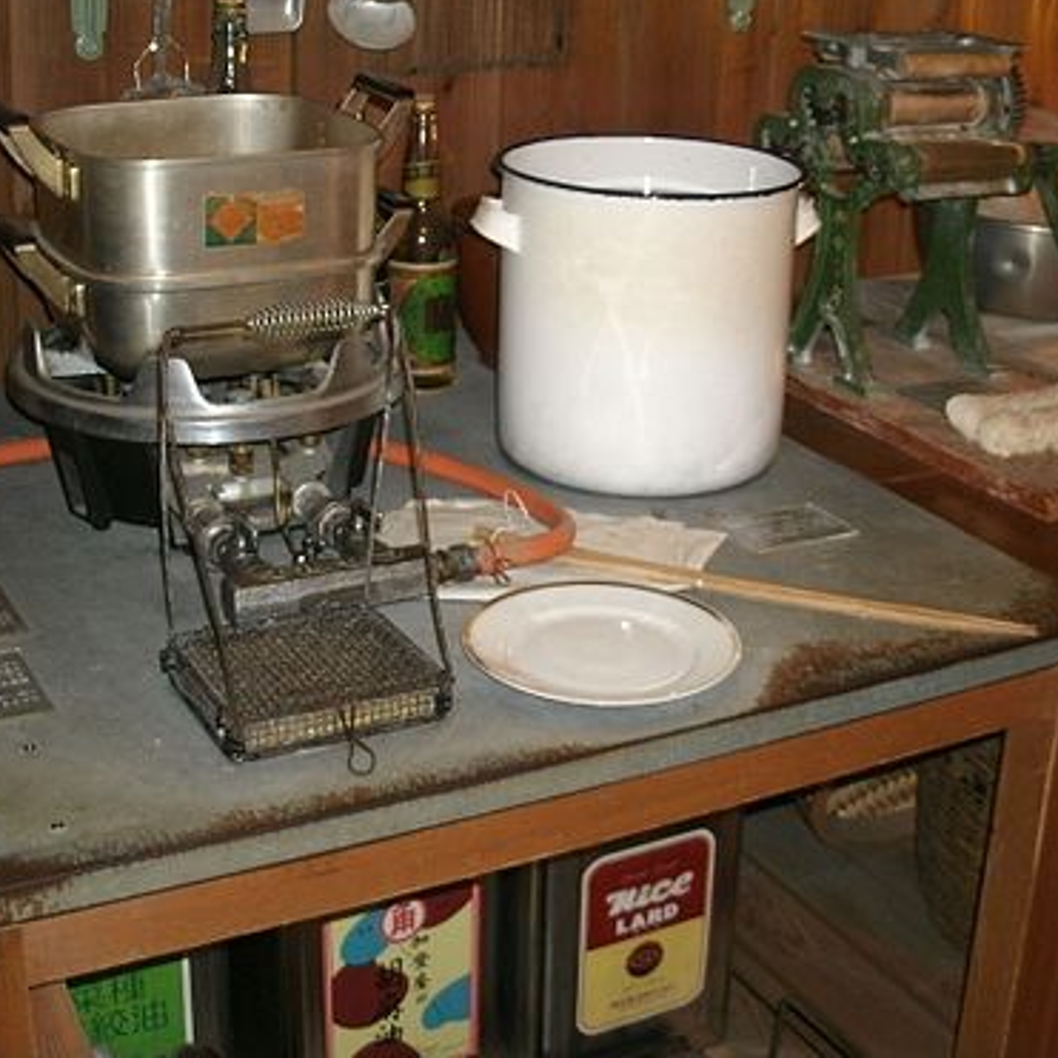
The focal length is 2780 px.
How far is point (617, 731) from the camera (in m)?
2.117
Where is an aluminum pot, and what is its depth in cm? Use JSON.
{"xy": [192, 306], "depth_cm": 231.1}
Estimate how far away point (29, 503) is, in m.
2.453
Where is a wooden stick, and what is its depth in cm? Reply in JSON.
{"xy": [802, 594], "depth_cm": 230.5}
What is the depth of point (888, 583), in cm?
236.3
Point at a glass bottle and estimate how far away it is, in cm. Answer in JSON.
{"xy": [426, 260], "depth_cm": 271.0}
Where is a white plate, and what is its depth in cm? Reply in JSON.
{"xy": [603, 643], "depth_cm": 224.0}
